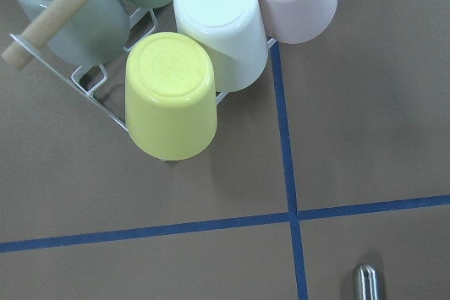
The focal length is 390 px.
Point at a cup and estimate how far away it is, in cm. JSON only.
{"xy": [172, 117], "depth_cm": 26.9}
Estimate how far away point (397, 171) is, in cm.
41.3
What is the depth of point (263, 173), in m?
0.412
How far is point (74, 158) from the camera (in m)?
0.412
